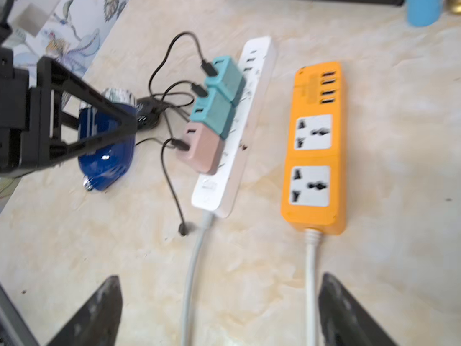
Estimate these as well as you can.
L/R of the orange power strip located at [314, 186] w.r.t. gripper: right
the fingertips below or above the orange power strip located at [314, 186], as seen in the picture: below
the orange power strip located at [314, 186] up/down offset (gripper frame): down 5.9cm
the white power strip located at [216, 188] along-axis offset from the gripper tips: 18.8cm
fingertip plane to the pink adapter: 19.0cm
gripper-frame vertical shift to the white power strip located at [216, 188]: down 9.7cm
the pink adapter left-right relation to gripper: left
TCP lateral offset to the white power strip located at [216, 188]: left 0.6cm
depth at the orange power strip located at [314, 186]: 24.7cm
